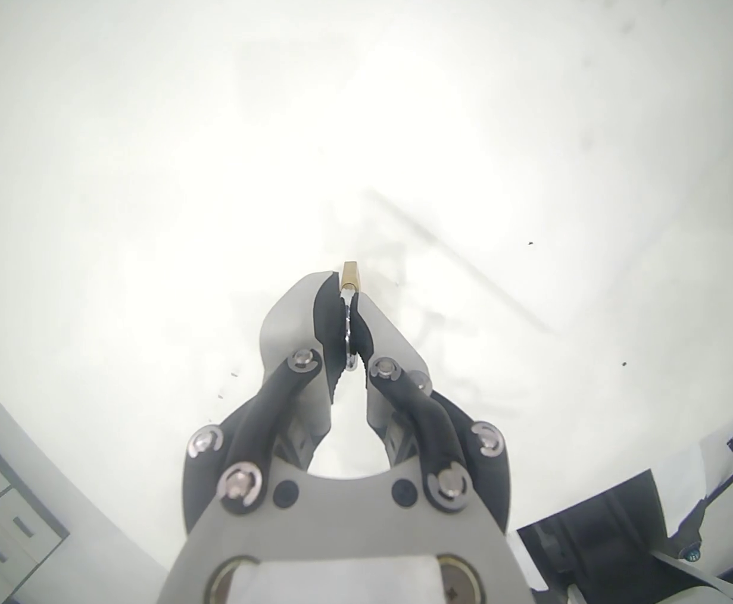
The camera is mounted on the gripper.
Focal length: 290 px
Comparing how far the spot at (553, 498) and the spot at (593, 254) are from the camera, the farther is the spot at (553, 498).
The distance between the lens and the spot at (369, 54) is 14.9 centimetres.
From where the picture was taken, the spot at (140, 124) is about 16.0 centimetres away.
Going straight from the spot at (408, 43) to the spot at (553, 498) covers 34.5 centimetres.
